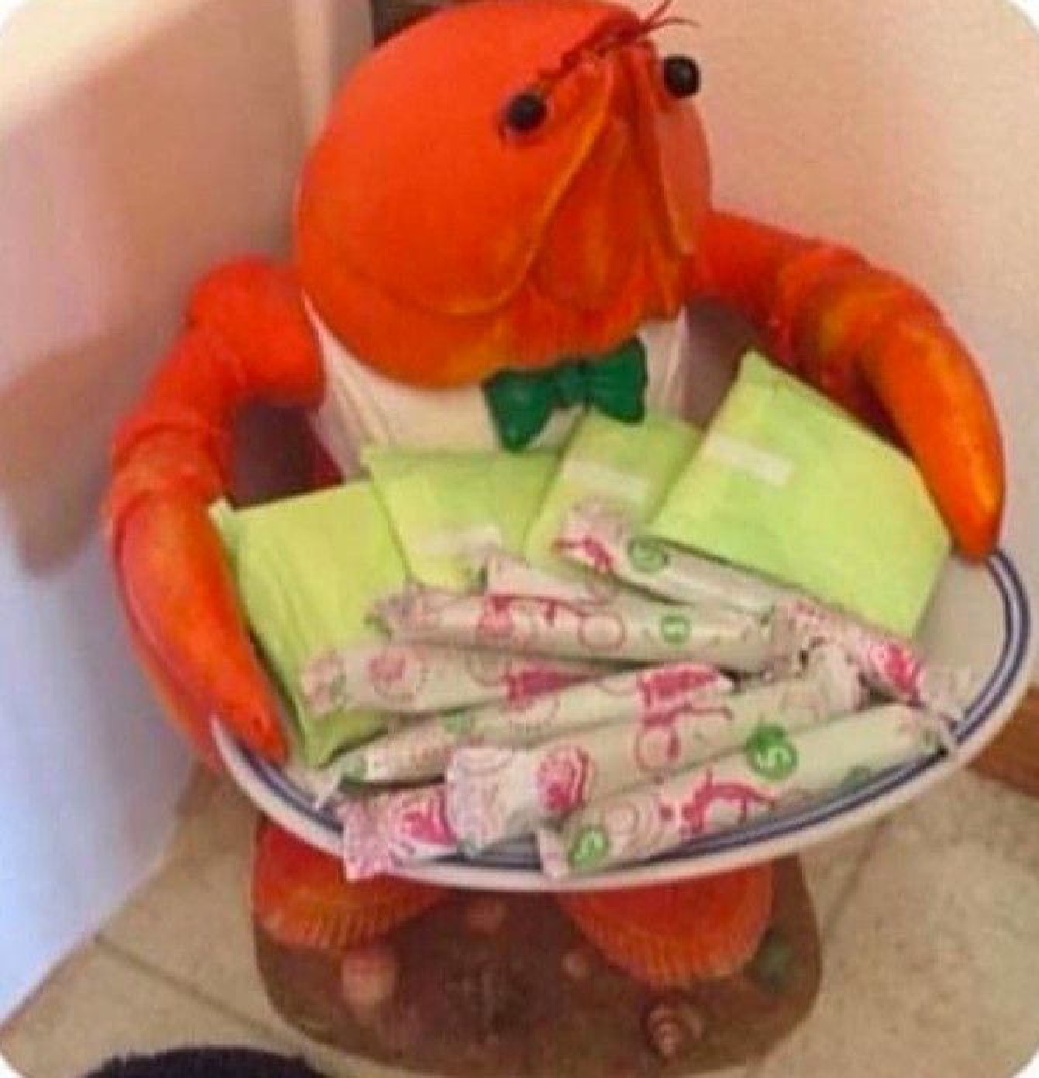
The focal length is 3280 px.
The pink floral wrapper at 631,753 is at a depth of 101.3 cm.
The image puts the white shirt front at 459,408 at a depth of 109.5 cm.
The image puts the green bow tie at 568,391 at a depth of 109.7 cm.
The estimated depth of point 689,793 from the camera is 100.6 cm.
The camera sees point 210,300 at a depth of 112.2 cm.
Point 822,456 has a depth from the camera of 108.0 cm.
The depth of point 81,577 is 115.3 cm.
